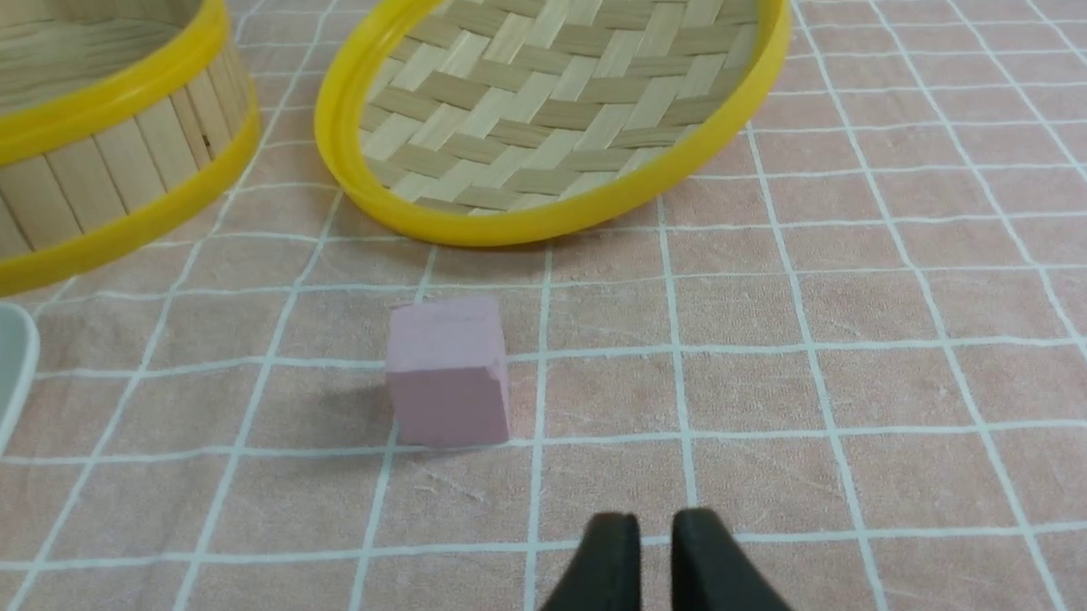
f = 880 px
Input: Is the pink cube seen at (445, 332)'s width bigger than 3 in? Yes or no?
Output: no
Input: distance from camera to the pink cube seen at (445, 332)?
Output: approximately 27.6 cm
